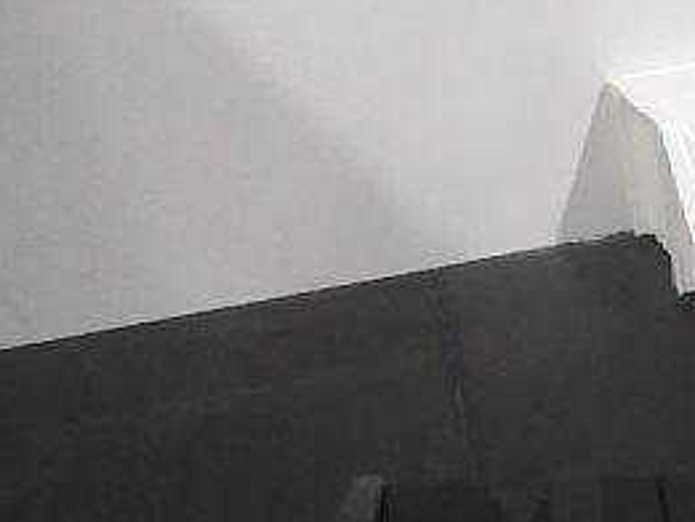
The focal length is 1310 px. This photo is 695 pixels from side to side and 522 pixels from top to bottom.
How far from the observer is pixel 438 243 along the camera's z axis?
93.3 cm

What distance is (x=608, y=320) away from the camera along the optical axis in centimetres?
75.9

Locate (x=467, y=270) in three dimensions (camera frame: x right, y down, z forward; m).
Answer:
(0.083, 0.007, 0.912)

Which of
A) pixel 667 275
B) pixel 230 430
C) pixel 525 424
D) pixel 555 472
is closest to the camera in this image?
pixel 555 472

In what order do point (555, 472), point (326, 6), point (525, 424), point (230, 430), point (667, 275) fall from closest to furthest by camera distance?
point (555, 472), point (525, 424), point (230, 430), point (667, 275), point (326, 6)

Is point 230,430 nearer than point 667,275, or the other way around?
point 230,430

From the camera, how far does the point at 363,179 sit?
920 mm

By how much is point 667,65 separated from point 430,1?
0.171 m

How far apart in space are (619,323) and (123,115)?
369 mm

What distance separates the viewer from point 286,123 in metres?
0.909

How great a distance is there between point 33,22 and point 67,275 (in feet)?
0.568

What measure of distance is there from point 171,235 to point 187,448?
0.813 feet

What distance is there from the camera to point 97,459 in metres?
0.728

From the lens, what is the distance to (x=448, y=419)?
67.6cm

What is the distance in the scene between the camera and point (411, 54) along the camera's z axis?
89.5cm

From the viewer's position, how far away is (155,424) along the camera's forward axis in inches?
29.76

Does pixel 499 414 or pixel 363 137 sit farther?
pixel 363 137

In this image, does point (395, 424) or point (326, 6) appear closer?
point (395, 424)

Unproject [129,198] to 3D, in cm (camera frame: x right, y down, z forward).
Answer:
(-14.7, -4.3, 92.4)

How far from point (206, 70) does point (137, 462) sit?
0.297 metres

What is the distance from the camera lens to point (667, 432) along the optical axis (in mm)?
605

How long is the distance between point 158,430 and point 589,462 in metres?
0.265

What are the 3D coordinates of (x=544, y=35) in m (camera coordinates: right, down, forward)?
(0.134, -0.155, 0.889)
